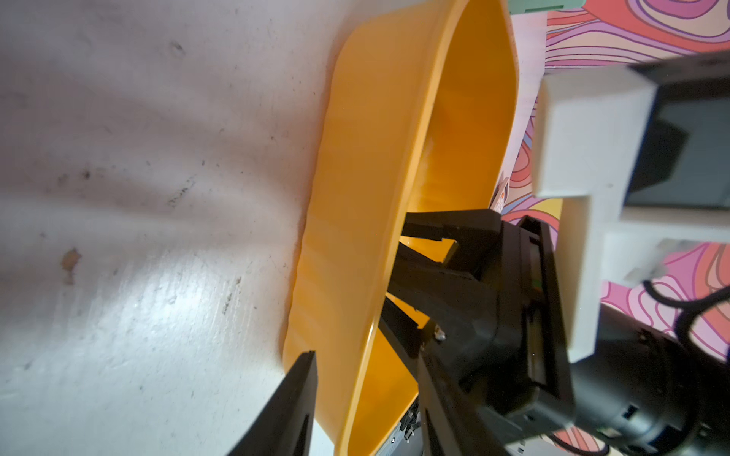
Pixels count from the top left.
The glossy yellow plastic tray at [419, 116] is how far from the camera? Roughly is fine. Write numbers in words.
nine centimetres

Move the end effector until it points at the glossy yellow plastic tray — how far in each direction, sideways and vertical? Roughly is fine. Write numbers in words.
right two centimetres, up eight centimetres

